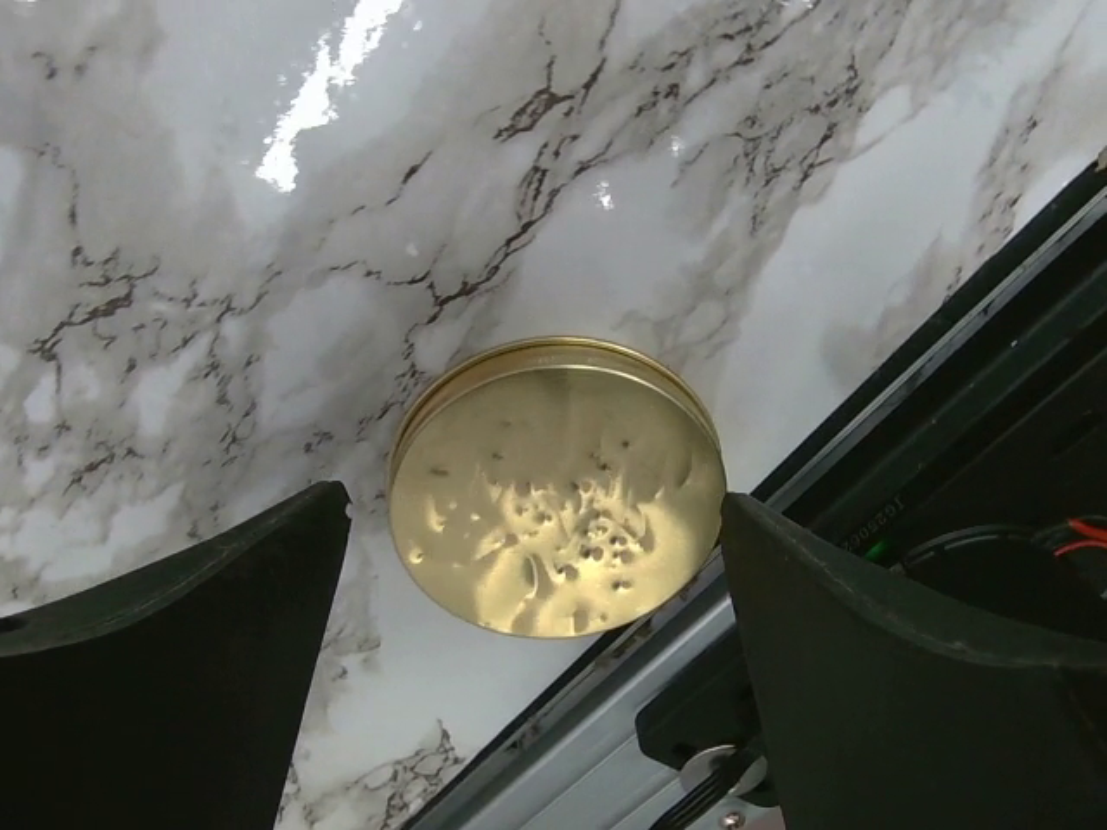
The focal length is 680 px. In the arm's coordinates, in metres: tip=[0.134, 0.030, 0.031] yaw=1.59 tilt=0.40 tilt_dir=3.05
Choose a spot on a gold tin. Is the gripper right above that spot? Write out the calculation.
Gold tin: at (559, 483)
Spot straight below the gripper: (528, 482)
Gap right in the image: about 0.007 m
Gap up in the image: about 0.000 m
Image right, in the arm's axes = (cos(yaw), sin(yaw)) = (cos(1.59), sin(1.59)) = (-0.019, 1.000)
Image up, in the arm's axes = (-sin(yaw), cos(yaw)) = (-1.000, -0.019)
Move = gap right * image right + gap up * image up = 0.007 * (-0.019, 1.000) + 0.000 * (-1.000, -0.019) = (0.000, 0.007) m
Target = tip + move = (0.134, 0.030) + (0.000, 0.007) = (0.134, 0.037) m
Distance to move = sqrt(0.000^2 + 0.007^2) = 0.007 m
Lined up (within 0.02 m)? 0.007 < 0.02, so yes
